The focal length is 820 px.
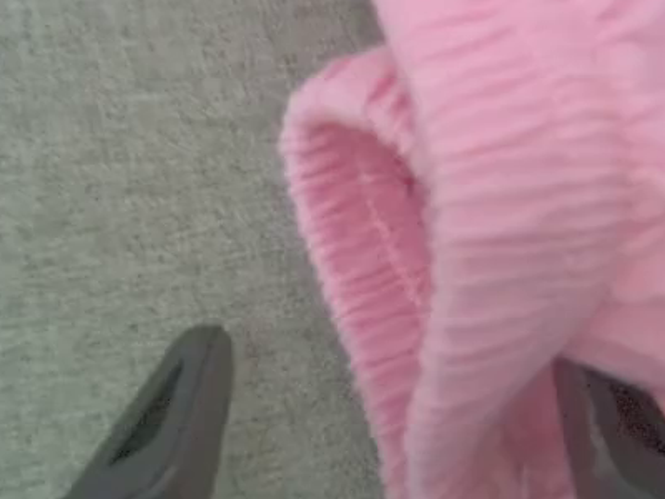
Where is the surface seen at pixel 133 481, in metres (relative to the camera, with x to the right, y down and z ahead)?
(-0.018, 0.021, 0.079)

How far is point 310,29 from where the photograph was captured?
5.21 inches

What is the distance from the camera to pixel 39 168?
12.2 centimetres

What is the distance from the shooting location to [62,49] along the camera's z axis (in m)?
0.127

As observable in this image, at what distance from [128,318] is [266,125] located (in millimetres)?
35

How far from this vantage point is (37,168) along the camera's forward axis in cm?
12.2

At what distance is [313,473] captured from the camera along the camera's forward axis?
116 mm

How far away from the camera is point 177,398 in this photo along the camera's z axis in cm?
8.8

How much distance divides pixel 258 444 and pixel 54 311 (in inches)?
1.32

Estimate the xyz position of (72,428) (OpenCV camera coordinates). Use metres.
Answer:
(-0.034, 0.024, 0.115)

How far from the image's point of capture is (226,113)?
12.7 centimetres

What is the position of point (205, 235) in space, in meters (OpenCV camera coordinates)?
(-0.018, -0.002, 0.122)

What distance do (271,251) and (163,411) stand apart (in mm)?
38

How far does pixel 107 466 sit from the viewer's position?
82 millimetres

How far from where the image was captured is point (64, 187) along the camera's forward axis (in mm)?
122
